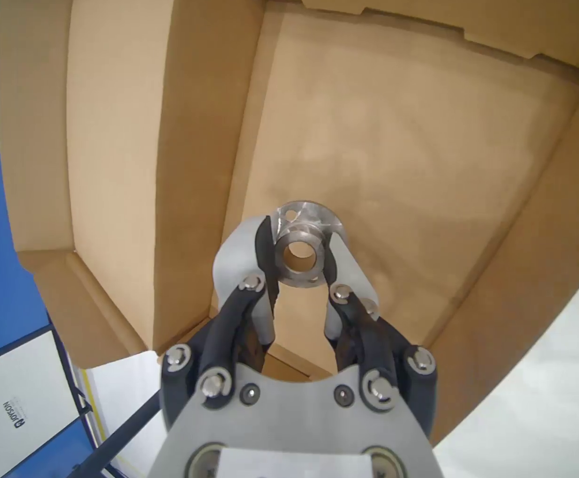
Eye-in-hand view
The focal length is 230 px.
How far off is the flange @ (313, 215) from whoever took this picture in centimeters? Tell me briefly.
About 13.4 centimeters.

How far off is pixel (377, 29) from whoever took this picture in centimeters? Tell me briefly.
About 12.6 centimeters.

How far off is pixel (394, 191) from whoever took this picture in centimeters? Tell me briefly.
About 14.6 centimeters.

How far off is pixel (301, 84) from whoever took this picture in centimeters? Tell me briefly.
About 14.6 centimeters.

How far off is pixel (476, 253) from whoever took this picture in centimeters? Tell me briefly.
About 13.9 centimeters.

How far off is pixel (377, 188) from whoever took this picture in centimeters? Tell me briefly.
About 14.9 centimeters.

If you stretched a string from pixel (377, 29) straight to the flange @ (313, 215), how long would it be in centimeters? Tell me briefly.
Close to 11.6 centimeters.

